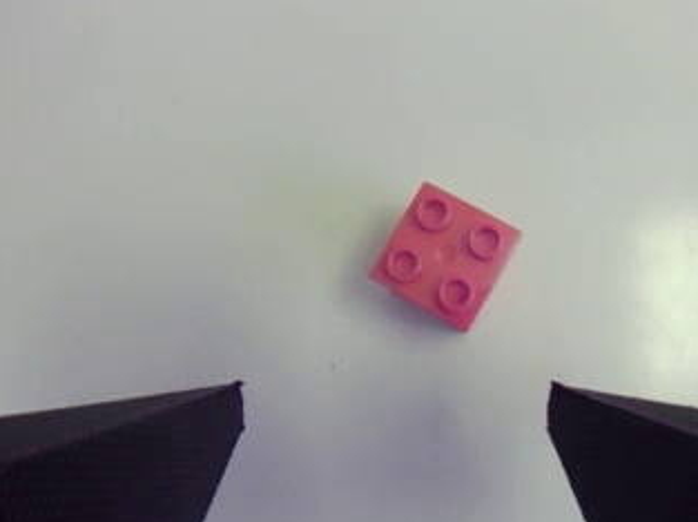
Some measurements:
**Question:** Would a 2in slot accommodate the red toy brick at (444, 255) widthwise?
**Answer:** yes

